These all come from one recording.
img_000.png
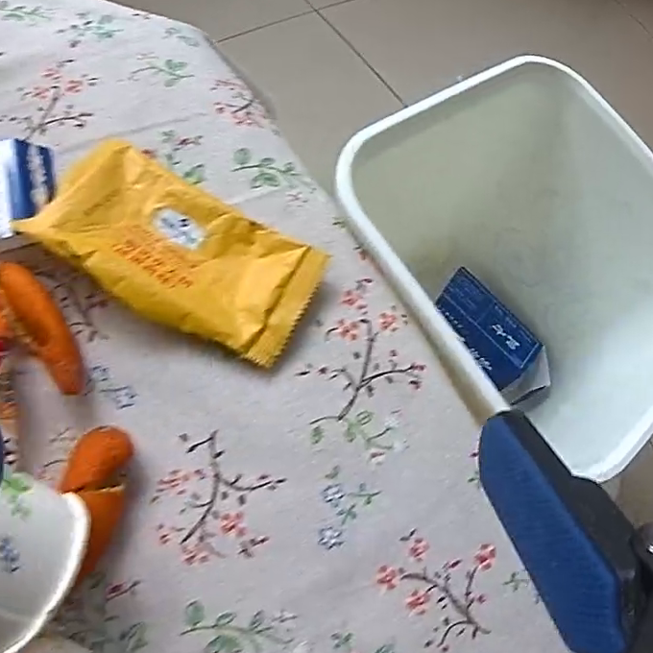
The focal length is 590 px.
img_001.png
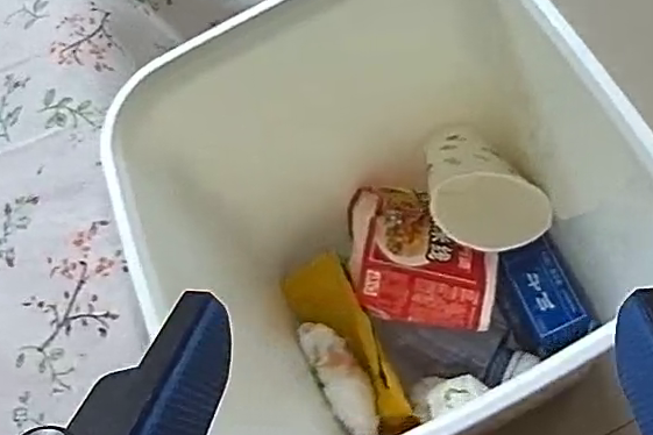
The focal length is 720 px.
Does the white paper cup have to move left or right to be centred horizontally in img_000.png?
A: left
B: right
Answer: B
